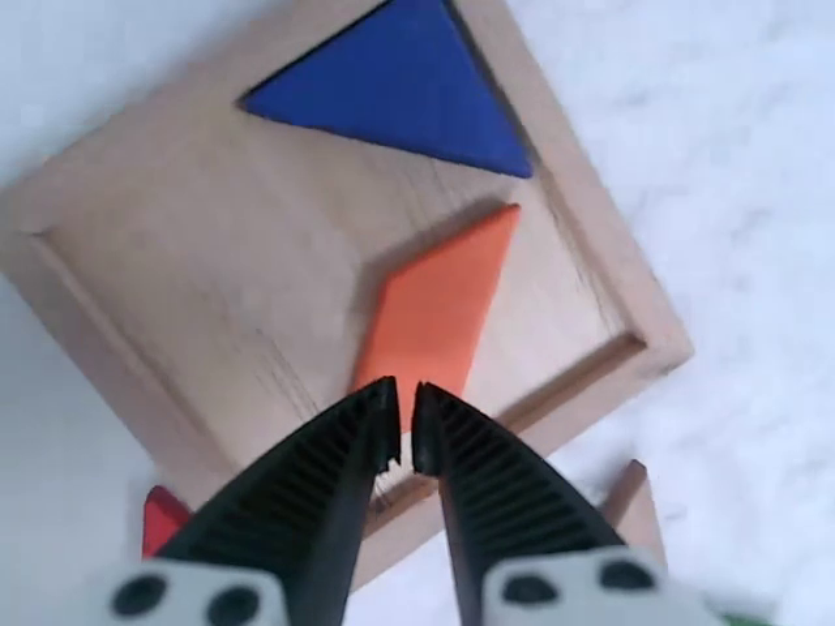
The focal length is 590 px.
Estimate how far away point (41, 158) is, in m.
0.128
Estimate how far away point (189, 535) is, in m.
0.081
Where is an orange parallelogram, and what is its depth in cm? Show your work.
Pixel: (439, 307)
Opposite edges: (380, 293), (484, 326)
Apparent size = √((484 − 380)² + (326 − 293)²) = 109 px
Physical size ≈ 2.7 cm
Depth = focal length × physical size ÷ apparent size = 590 × 2.7 ÷ 109 = 14.6 cm
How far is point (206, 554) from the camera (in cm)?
7.8
